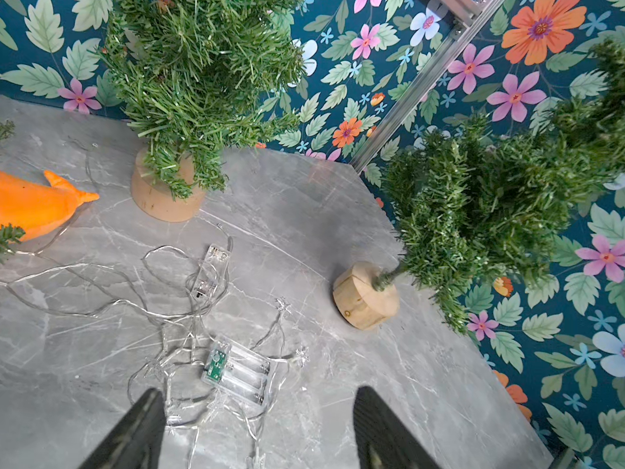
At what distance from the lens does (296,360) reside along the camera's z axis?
0.40 meters

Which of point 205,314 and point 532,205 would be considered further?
point 205,314

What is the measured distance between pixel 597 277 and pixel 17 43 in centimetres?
99.5

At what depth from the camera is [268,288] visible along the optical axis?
17.70 inches

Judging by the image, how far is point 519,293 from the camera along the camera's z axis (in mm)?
696

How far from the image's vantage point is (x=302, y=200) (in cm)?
65.2

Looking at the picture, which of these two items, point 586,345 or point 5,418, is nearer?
point 5,418

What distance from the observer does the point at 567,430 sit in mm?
649

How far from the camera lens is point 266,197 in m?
0.58

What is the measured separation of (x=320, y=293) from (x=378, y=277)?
96mm

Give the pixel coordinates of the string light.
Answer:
[171, 320]

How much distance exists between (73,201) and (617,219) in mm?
841

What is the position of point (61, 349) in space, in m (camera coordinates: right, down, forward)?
(-0.241, 0.104, 0.252)

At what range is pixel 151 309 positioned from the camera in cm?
32.6

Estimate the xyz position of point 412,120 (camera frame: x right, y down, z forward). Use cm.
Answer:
(25.3, -27.9, 83.4)

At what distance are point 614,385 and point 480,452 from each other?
11.37 inches

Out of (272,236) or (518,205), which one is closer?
(518,205)

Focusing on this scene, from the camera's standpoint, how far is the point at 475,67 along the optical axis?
725 mm
